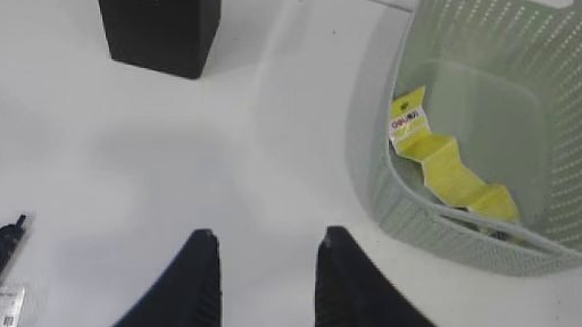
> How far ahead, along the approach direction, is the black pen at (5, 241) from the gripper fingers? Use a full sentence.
Only counting the approach direction, the black pen at (5, 241) is forward of the fingertip plane by 200 mm.
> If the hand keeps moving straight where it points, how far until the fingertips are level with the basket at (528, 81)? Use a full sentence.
Measured along the approach axis, the fingertips are short of the basket at (528, 81) by 335 mm.
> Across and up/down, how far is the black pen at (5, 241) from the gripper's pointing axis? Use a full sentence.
To center the black pen at (5, 241) on the tool axis, the gripper moves 162 mm left and 140 mm down.
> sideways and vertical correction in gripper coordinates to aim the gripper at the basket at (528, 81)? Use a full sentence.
The in-plane displacement from the gripper axis to the basket at (528, 81) amounts to 224 mm right and 84 mm down.
